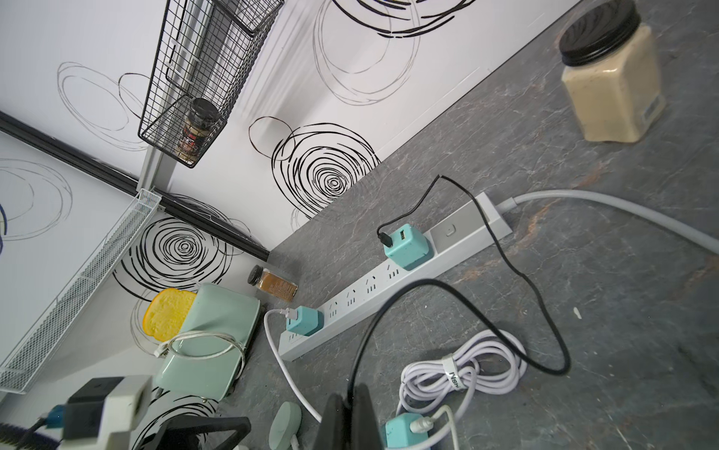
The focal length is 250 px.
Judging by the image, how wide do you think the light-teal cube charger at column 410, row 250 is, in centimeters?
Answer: about 5.2 cm
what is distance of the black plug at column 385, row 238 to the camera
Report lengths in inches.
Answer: about 12.0 in
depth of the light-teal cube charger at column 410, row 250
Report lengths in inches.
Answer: about 12.1 in
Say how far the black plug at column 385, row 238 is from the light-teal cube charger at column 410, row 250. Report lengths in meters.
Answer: about 0.033 m
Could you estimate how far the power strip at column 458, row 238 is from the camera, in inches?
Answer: about 11.8 in
